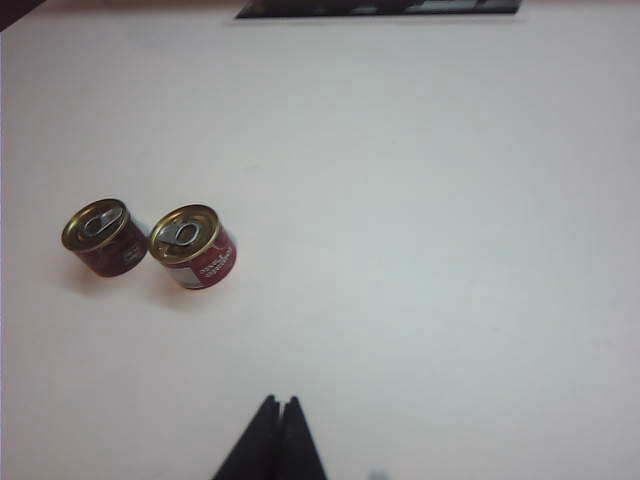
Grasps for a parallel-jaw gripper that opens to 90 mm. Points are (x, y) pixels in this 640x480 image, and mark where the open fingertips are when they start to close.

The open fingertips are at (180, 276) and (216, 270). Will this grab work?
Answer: No

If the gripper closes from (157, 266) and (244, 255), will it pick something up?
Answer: Yes

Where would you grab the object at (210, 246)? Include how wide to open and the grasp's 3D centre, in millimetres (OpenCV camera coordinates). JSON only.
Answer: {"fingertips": [[157, 286], [242, 230]], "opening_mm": 78, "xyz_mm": [-98, 15, 357]}

